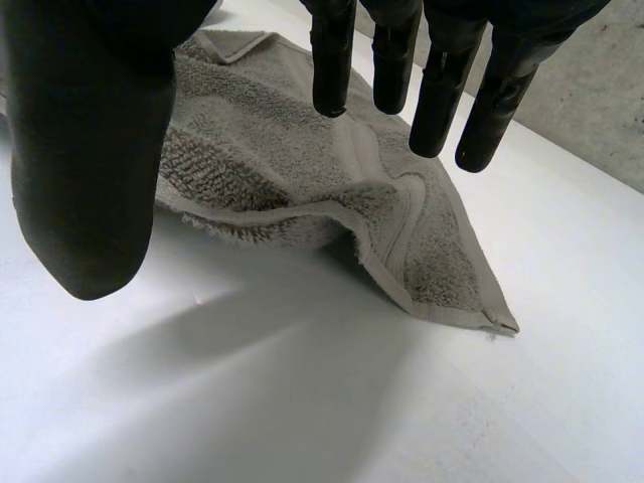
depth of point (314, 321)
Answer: The depth is 16.6 centimetres.
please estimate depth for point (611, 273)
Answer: Roughly 30.6 centimetres.
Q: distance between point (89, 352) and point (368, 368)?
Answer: Straight line: 9.9 centimetres.
